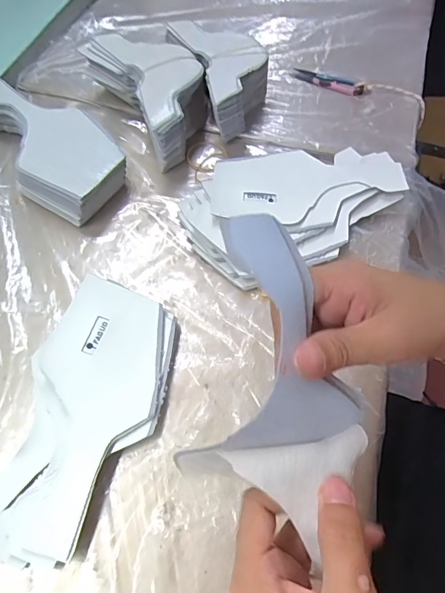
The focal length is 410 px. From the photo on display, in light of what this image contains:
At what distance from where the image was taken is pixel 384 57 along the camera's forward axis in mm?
591

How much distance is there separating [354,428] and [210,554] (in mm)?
163

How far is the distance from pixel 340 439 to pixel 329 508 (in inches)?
1.55

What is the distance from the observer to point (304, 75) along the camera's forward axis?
0.56 meters

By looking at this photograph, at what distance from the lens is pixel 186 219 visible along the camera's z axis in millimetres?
433

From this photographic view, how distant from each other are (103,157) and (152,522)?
35.3 cm

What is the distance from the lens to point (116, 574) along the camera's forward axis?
0.972 ft

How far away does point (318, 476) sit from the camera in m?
0.21

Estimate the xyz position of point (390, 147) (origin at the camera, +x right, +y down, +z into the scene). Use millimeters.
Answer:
(201, -179, 490)

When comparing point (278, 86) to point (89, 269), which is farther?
point (278, 86)

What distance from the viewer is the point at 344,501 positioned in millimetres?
198

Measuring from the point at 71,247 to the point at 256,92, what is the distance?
302 millimetres

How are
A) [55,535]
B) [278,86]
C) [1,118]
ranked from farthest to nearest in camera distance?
[278,86], [1,118], [55,535]

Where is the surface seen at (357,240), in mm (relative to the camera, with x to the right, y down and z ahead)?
(143, -59, 432)

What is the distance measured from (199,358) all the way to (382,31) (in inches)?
22.28

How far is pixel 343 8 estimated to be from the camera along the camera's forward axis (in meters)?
0.65

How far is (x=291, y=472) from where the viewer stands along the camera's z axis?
20.6 centimetres

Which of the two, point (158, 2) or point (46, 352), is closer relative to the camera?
point (46, 352)

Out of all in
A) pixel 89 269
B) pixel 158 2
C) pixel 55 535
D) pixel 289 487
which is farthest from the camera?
pixel 158 2

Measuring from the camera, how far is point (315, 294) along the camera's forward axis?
0.688 ft

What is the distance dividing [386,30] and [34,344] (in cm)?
64.8

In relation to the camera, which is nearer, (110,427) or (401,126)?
(110,427)

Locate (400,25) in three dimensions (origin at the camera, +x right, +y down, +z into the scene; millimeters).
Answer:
(272, -413, 625)
